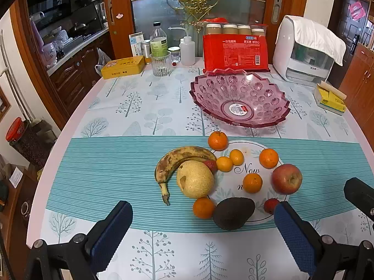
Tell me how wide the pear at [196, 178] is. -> 6.7 cm
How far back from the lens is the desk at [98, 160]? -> 36.9 cm
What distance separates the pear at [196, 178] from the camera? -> 28.1 cm
